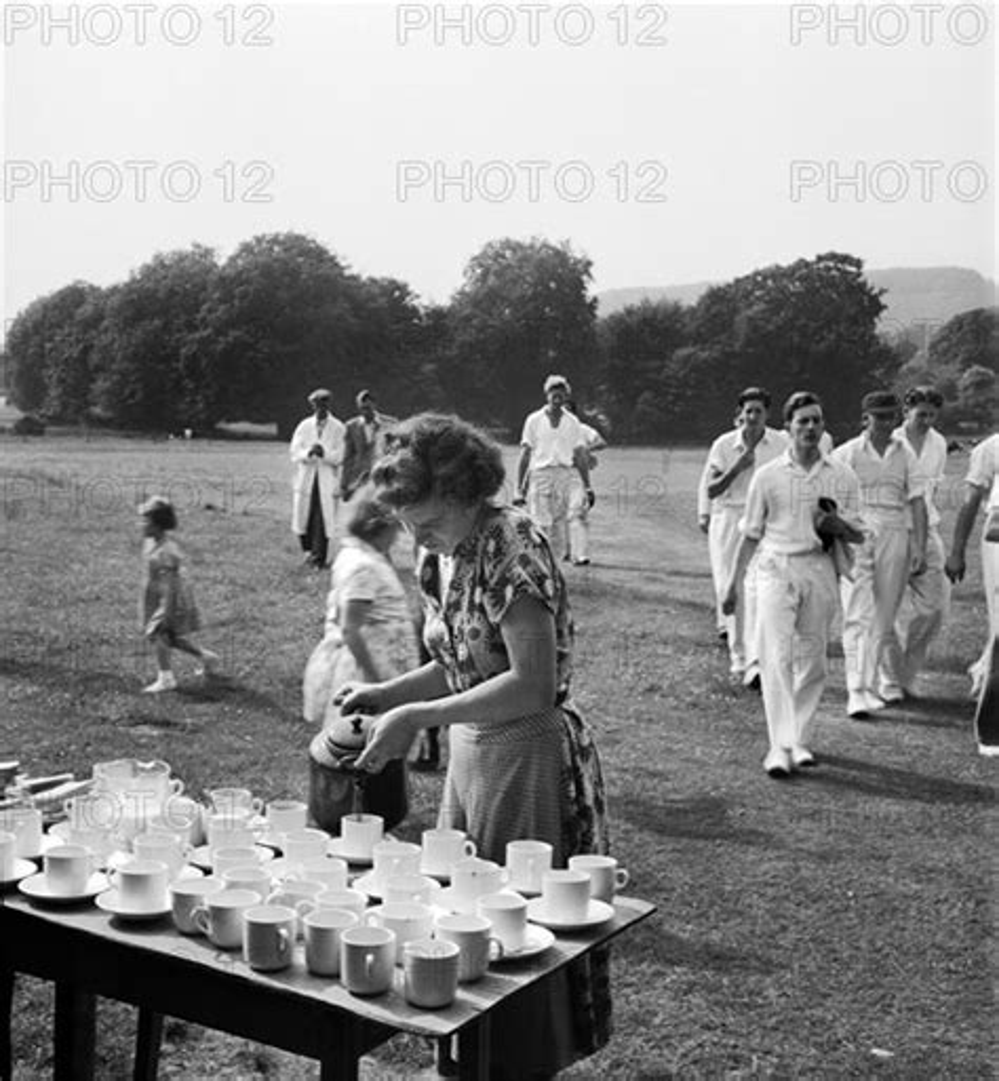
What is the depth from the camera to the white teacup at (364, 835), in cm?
303.1
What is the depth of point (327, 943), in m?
2.459
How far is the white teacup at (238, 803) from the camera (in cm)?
323.4
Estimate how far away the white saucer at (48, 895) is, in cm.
280.1
